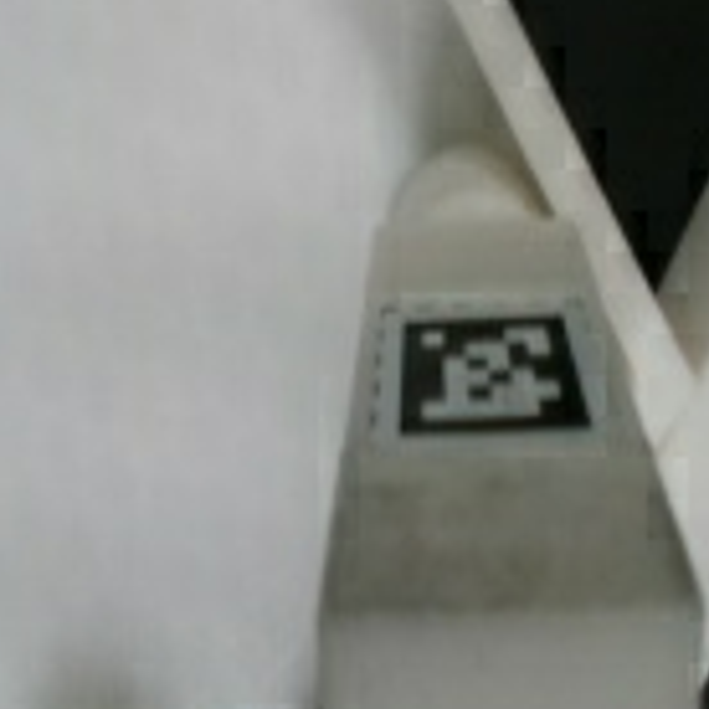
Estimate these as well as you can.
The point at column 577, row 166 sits 0.12 metres from the camera.
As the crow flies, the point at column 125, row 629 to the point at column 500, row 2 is 0.10 metres.
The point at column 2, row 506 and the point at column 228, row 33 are 0.07 metres apart.
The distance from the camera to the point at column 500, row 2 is 0.12 metres.
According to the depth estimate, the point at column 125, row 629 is 0.17 metres from the camera.
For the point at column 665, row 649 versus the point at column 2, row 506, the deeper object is the point at column 2, row 506.
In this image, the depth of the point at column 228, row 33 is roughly 0.15 metres.
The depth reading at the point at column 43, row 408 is 0.16 metres.
